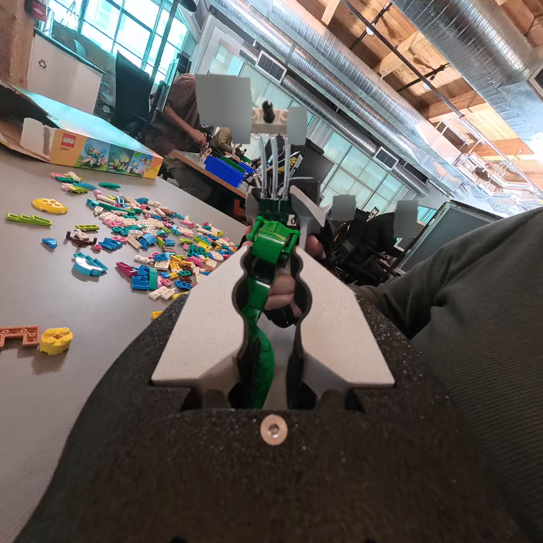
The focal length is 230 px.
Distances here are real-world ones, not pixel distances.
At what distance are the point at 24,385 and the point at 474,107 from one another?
16.760 feet

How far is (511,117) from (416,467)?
3.774 meters

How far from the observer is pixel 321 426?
5.0cm

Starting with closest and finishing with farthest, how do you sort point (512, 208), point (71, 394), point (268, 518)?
point (268, 518) < point (71, 394) < point (512, 208)

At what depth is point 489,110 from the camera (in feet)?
11.488

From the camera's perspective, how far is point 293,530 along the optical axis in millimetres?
38

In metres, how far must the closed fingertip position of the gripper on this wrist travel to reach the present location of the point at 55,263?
0.220

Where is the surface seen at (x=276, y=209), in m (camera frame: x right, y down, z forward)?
(0.004, -0.044, 0.161)

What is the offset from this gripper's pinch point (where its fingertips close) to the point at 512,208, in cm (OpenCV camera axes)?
(480.4, -123.9, 438.8)

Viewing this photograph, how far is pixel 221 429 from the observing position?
5.0cm

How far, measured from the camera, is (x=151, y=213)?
415mm

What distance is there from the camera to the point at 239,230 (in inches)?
25.59

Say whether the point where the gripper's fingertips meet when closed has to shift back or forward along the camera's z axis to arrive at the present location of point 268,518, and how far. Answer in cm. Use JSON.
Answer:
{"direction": "back", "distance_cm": 11.4}

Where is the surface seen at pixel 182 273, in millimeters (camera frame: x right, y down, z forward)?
(-122, 3, 312)

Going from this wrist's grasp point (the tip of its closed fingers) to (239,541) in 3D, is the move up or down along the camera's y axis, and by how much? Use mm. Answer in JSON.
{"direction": "down", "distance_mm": 58}

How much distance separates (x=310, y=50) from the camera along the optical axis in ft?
12.425

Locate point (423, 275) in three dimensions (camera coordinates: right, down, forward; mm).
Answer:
(233, 5, 350)

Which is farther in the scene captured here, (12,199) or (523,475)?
(12,199)

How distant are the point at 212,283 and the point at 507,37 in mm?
3322

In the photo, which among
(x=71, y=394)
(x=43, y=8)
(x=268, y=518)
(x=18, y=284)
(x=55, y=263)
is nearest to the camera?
(x=268, y=518)

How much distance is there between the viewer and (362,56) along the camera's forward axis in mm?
4274

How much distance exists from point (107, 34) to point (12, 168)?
6.776m

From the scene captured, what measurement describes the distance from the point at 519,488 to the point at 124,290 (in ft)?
1.148

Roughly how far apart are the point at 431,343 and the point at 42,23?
7.353 metres

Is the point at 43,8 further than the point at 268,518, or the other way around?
the point at 43,8

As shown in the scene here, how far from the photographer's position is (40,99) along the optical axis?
0.421m

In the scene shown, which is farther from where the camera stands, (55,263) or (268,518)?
(55,263)
